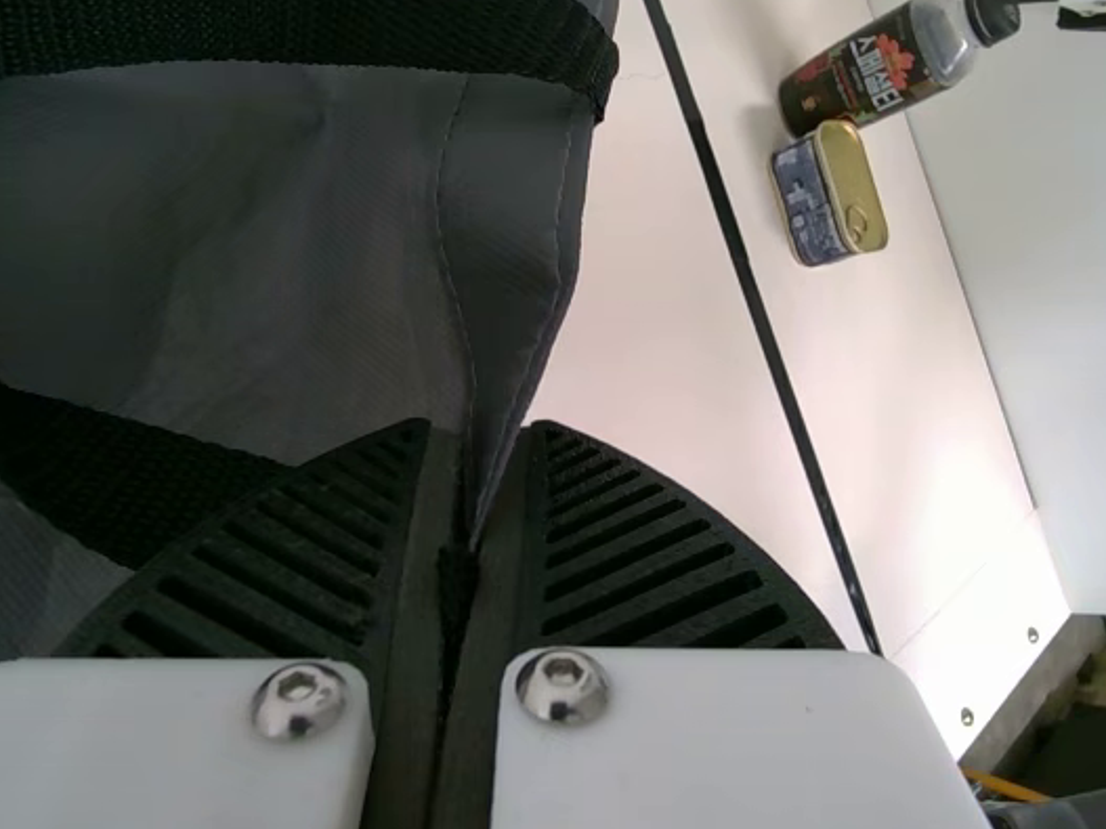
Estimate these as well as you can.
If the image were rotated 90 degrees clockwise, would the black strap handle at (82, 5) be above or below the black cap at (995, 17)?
above
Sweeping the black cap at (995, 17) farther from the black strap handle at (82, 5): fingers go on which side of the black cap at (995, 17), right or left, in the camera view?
left
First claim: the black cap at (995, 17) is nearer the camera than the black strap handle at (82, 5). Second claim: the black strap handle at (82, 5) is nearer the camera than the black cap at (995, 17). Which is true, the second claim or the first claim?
the second claim
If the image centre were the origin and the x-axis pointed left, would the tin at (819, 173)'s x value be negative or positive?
negative
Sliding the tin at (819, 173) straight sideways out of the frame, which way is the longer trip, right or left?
left
